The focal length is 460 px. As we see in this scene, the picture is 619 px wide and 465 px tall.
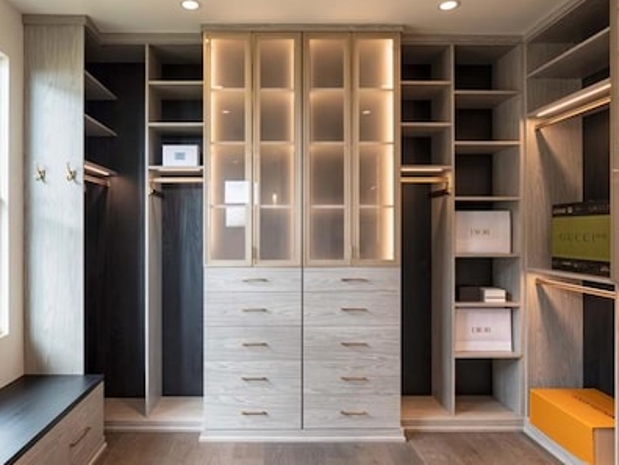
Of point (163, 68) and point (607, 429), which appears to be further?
point (163, 68)

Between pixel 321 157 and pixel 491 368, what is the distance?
80.1 inches

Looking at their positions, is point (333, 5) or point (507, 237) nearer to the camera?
point (333, 5)

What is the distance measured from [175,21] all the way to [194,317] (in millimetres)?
2003

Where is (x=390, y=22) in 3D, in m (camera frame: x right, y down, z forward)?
(0.49, -1.31, 2.92)

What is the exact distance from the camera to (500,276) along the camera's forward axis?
3.42 meters

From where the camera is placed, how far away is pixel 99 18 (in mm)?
2685

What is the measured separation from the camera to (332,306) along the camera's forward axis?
9.59 ft

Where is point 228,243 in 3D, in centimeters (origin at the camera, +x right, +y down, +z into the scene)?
(-52, 7, 289)

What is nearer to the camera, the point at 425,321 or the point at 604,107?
the point at 604,107

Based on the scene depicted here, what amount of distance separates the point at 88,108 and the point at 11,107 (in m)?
0.80

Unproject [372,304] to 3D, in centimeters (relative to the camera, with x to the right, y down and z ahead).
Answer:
(38, 45, 295)

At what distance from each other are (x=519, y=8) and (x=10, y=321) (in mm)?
3482

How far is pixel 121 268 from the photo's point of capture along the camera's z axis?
3259 mm

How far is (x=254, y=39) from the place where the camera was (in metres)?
2.88

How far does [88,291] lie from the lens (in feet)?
10.4

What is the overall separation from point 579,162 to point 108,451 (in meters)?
3.47

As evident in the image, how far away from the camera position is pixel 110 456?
2615 mm

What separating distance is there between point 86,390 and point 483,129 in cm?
320

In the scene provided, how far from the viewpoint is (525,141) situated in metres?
3.17

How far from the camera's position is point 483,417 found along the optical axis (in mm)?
3202
